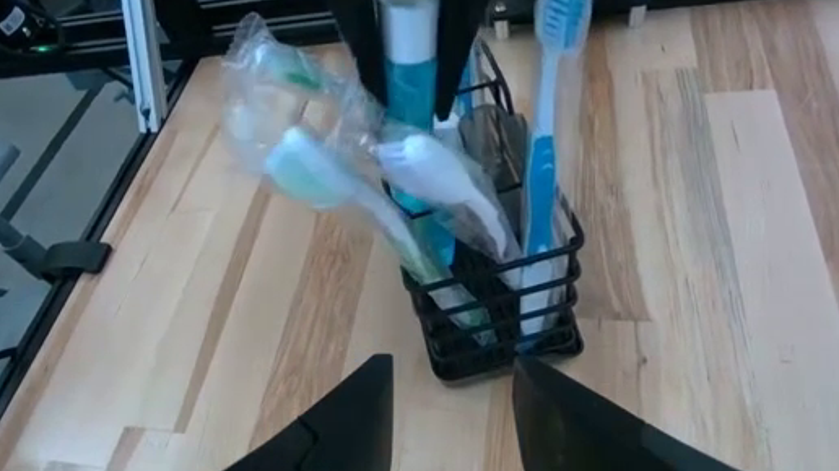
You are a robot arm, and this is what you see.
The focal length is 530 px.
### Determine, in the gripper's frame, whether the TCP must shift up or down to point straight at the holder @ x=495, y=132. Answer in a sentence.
To aim directly at the holder @ x=495, y=132, the end effector must shift, in its own frame, up.

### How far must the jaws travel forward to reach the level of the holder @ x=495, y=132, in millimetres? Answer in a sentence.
In the gripper's forward direction, the gap from the tips to the holder @ x=495, y=132 measures 177 millimetres.

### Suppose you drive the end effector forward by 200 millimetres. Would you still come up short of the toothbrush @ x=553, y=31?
No

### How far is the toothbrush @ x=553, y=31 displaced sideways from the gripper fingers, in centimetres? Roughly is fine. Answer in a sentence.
The side offset from the fingertips to the toothbrush @ x=553, y=31 works out to 4 centimetres right.

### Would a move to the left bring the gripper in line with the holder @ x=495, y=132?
No

